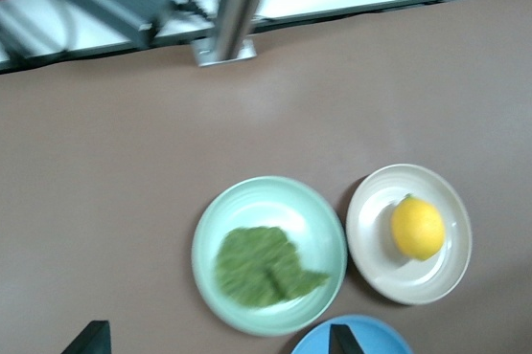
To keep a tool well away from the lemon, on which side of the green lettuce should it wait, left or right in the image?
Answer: left
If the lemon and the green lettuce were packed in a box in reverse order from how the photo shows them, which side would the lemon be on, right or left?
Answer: left
